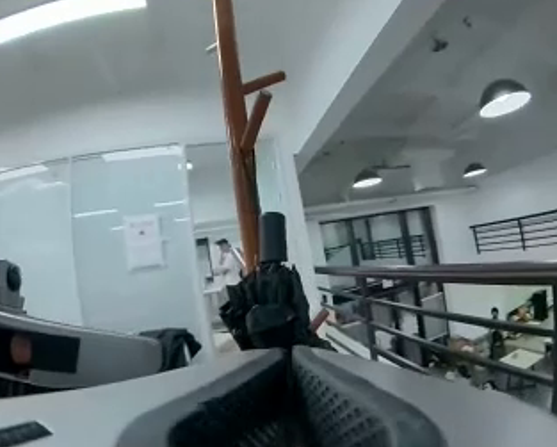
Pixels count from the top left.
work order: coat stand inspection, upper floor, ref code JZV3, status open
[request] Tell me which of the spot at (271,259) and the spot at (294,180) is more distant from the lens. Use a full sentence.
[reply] Of the two, the spot at (271,259) and the spot at (294,180), the farther is the spot at (294,180).
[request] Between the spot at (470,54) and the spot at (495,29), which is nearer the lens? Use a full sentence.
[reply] Between the spot at (495,29) and the spot at (470,54), the one that comes first in depth is the spot at (495,29).
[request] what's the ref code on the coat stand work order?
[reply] JZV3
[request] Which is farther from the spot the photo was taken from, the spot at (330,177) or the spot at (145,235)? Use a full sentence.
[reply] Measured from the camera, the farther of the spot at (330,177) and the spot at (145,235) is the spot at (330,177).
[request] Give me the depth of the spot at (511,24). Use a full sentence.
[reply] From the lens, the spot at (511,24) is about 2.23 m away.
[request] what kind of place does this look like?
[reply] it looks like the upper level of an indoor office or workspace that overlooks a lower floor.
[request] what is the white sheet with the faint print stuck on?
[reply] the glass wall on the left
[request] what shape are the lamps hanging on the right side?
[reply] they're rounded, dome-like shades with a bright round opening at the bottom.
